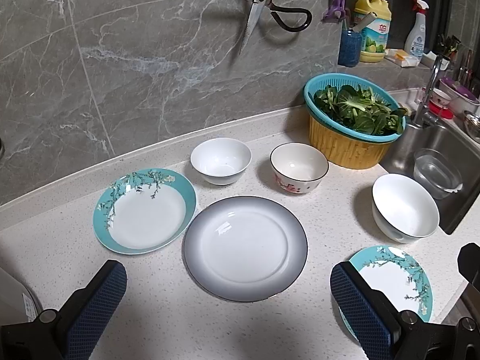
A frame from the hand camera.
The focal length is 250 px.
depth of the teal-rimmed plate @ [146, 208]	506 mm.
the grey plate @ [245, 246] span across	217 mm.
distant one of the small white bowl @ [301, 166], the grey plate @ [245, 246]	The small white bowl.
